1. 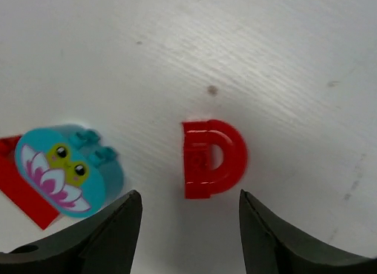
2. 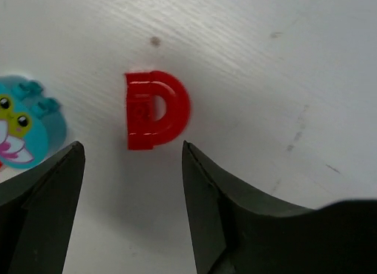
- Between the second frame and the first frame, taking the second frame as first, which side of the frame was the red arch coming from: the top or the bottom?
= the top
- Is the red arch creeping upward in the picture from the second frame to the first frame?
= no
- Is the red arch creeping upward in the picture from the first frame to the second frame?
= yes
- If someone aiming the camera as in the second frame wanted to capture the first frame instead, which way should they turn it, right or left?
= left
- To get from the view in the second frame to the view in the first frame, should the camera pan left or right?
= left
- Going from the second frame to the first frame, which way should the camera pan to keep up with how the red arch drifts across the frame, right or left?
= right
